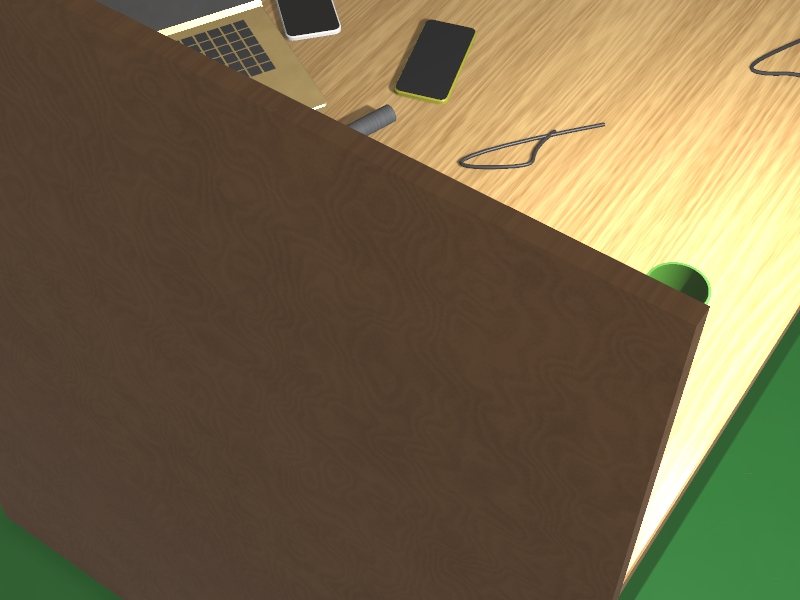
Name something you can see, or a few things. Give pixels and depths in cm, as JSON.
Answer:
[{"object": "phone", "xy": [435, 62], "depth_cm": 172.2}]

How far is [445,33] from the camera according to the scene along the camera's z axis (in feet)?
5.77

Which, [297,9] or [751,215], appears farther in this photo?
[297,9]

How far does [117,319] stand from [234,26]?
1.777 feet

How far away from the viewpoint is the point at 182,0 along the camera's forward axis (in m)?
1.74

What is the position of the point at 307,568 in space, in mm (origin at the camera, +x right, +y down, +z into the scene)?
(-114, 330, 1576)

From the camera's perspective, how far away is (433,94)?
168.3 centimetres

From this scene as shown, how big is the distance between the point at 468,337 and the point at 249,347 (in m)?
0.32

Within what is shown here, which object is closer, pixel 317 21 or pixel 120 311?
pixel 120 311

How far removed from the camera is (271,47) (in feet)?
5.69

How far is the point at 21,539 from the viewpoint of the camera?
2.31m

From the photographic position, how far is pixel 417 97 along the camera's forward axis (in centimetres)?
168.4

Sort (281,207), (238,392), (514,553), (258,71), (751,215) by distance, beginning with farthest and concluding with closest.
(258,71) > (751,215) > (238,392) > (514,553) > (281,207)

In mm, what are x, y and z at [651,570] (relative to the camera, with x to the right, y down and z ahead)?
(446, 480, 2272)

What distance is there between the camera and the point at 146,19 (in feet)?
5.68

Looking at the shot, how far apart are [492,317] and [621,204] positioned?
65.4 cm

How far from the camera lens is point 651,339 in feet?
2.86

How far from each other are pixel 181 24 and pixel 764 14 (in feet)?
2.67
